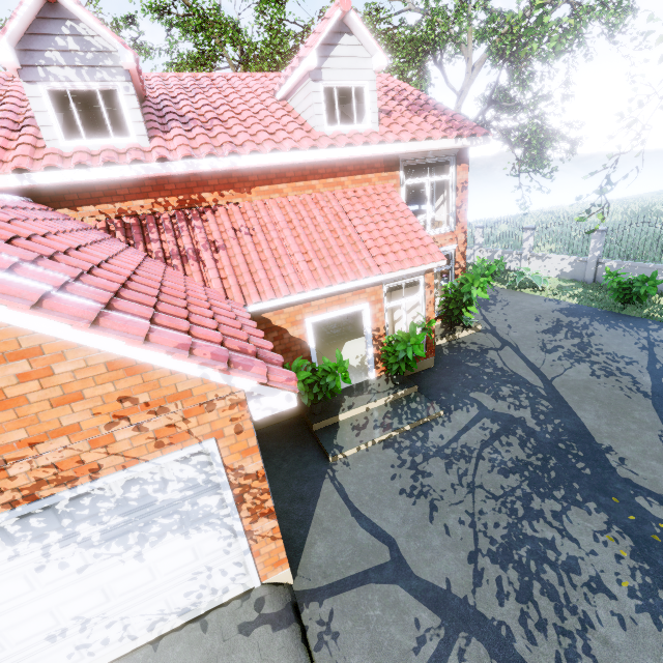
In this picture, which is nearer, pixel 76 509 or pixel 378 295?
pixel 76 509

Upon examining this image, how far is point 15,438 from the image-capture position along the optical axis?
293cm

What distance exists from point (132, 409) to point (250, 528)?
225cm

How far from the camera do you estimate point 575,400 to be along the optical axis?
7.95 metres

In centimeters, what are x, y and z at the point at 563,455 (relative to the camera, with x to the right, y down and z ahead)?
(453, 242, 649)

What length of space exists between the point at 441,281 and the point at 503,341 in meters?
3.14

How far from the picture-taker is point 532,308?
536 inches

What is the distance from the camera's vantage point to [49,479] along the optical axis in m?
3.14

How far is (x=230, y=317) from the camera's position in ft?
17.7

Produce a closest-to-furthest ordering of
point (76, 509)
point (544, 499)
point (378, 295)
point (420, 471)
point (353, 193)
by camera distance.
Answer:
point (76, 509), point (544, 499), point (420, 471), point (378, 295), point (353, 193)

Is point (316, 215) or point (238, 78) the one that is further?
point (238, 78)

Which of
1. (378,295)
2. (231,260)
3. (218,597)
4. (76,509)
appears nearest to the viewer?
(76,509)

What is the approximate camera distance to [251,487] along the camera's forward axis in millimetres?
4105

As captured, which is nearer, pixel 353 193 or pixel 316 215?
pixel 316 215

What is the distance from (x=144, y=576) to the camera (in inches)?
157

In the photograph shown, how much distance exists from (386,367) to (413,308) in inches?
96.4

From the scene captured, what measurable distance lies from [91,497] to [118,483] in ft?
0.90

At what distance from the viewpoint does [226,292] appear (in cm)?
716

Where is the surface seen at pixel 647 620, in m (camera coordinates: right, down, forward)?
(3.85, 3.51, 4.03)

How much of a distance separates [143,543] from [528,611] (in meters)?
4.87

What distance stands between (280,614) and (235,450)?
246 centimetres

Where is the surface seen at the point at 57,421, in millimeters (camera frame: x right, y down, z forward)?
(-2502, 818, 3027)

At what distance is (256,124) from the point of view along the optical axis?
8.69m
